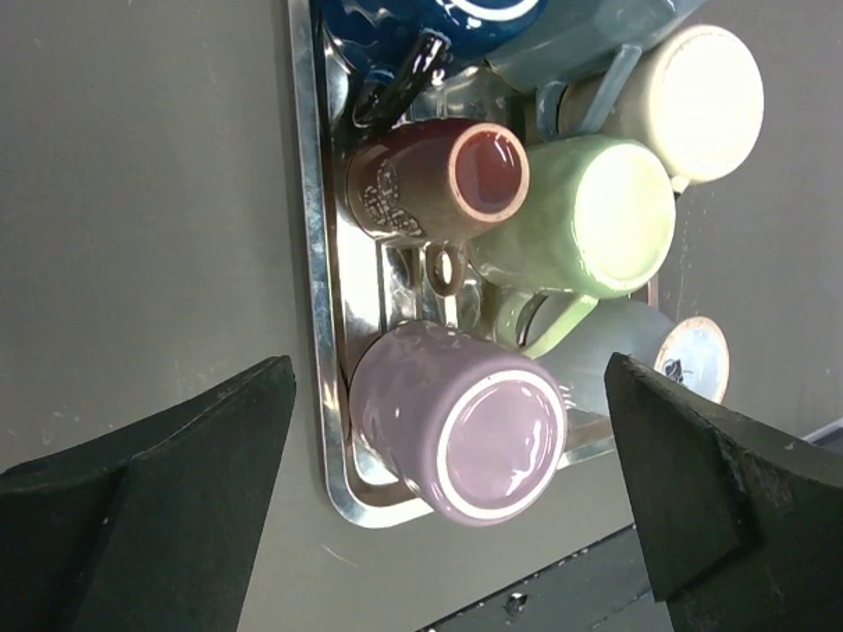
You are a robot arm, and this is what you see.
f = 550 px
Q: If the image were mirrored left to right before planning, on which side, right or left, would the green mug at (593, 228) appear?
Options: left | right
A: left
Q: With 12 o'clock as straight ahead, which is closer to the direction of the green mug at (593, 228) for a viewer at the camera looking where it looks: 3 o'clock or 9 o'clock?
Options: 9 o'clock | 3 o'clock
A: 3 o'clock
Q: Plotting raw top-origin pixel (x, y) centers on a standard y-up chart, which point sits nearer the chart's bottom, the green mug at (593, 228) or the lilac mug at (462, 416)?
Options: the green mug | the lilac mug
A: the green mug
